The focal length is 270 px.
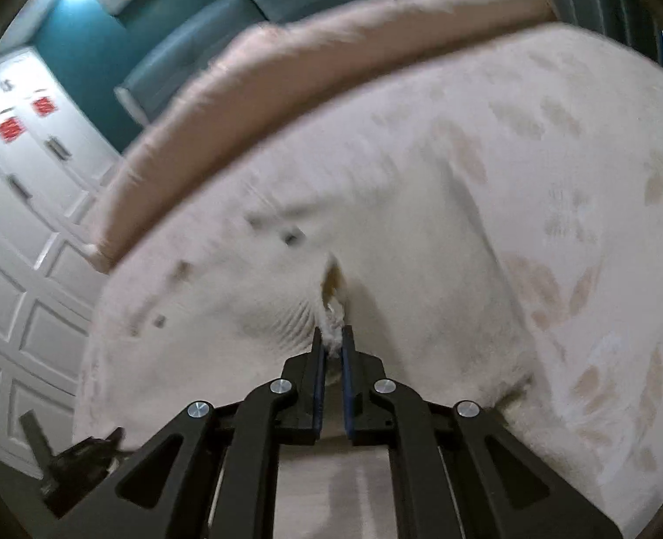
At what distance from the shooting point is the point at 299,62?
420 mm

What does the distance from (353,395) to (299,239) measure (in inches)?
7.78

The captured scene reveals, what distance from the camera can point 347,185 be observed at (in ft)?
0.884

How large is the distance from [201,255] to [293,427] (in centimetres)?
33.8

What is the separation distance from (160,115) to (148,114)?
93 mm

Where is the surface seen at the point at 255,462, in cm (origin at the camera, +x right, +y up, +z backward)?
(-1.8, -4.5, -4.8)

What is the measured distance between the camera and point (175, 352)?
0.252m

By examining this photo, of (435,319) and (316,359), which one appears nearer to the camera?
(316,359)

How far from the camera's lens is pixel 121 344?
1.131 ft

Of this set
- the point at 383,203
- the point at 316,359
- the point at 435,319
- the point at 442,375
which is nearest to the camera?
the point at 316,359

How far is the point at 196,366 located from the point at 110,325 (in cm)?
39.9

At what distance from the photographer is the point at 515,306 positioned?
136 millimetres

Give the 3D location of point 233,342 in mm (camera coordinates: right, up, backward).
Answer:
(-88, -65, -221)

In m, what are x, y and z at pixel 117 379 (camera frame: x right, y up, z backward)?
(-0.330, -0.171, -0.286)

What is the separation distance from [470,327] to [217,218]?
372 millimetres

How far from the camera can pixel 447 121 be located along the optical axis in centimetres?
25.6

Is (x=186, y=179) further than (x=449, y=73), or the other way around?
(x=186, y=179)

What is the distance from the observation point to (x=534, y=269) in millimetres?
136

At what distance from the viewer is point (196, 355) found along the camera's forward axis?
0.231 m

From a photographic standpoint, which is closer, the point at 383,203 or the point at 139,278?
the point at 383,203

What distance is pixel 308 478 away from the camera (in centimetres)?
12.8

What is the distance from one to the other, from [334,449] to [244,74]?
613 mm

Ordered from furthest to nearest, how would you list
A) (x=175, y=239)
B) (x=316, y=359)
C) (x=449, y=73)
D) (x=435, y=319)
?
(x=175, y=239)
(x=449, y=73)
(x=435, y=319)
(x=316, y=359)
